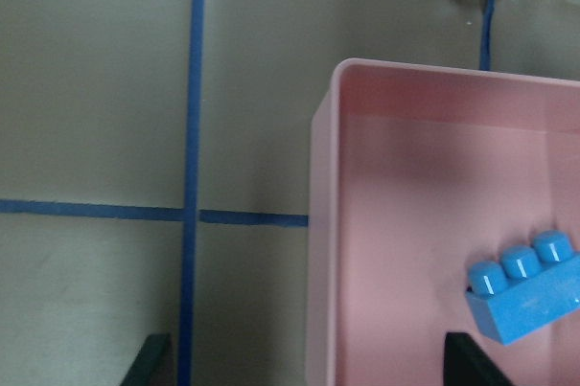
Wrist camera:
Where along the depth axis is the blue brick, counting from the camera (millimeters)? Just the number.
342

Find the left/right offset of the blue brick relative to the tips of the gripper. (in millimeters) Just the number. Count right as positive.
+187

